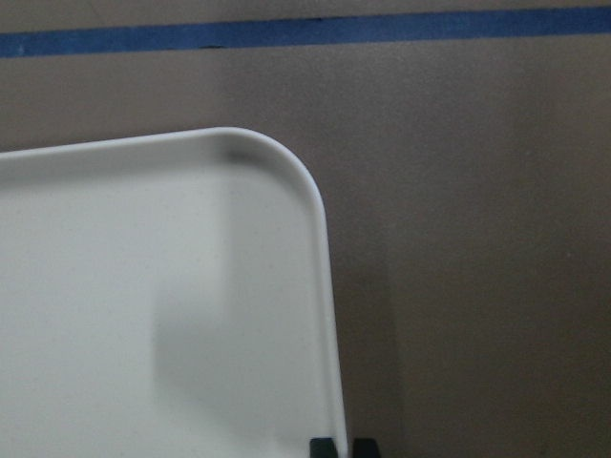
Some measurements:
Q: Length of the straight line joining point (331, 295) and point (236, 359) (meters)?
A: About 0.041 m, straight-line.
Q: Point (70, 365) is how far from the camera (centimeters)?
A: Point (70, 365) sits about 16.3 cm away.
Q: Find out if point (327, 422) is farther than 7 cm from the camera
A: yes
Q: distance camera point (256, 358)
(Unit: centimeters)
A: It's roughly 15.8 cm from the lens.
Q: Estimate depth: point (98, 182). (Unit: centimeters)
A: Its depth is about 16.7 cm.
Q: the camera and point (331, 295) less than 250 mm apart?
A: yes
